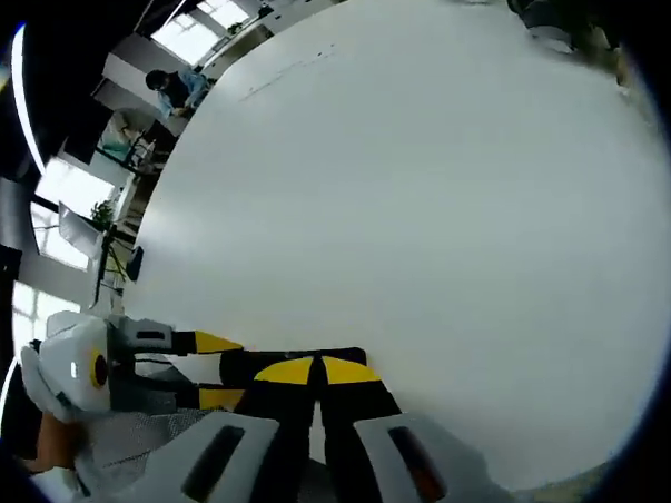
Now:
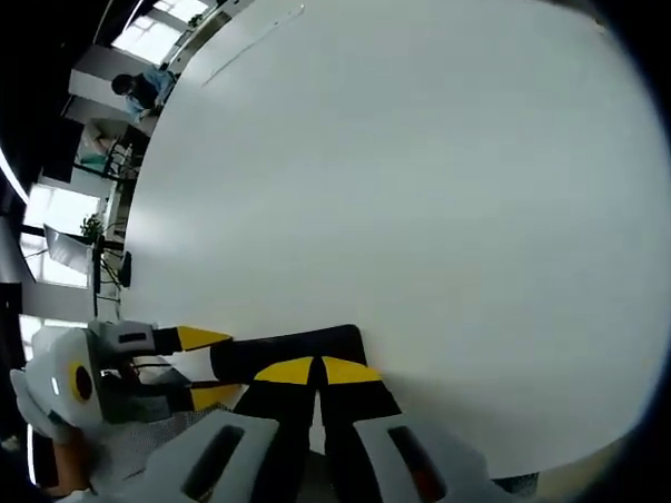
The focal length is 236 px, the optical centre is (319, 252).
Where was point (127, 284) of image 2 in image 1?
[134, 278]
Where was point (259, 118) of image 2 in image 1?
[291, 143]
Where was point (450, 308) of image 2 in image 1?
[444, 340]
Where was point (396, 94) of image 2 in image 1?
[421, 141]
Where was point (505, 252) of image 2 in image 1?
[498, 295]
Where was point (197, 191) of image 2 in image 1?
[220, 202]
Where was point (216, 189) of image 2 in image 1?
[240, 203]
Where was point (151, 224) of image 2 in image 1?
[166, 222]
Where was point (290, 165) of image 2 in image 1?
[316, 194]
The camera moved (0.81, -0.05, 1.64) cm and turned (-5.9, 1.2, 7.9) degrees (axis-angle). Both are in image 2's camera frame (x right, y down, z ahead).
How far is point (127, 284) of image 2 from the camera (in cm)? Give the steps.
In image 1: (134, 278)
Lens distortion: too large to triangulate
Depth ≈ 47.3 cm
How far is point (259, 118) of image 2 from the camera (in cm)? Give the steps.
In image 1: (291, 143)
Lens distortion: too large to triangulate
Depth ≈ 22.7 cm
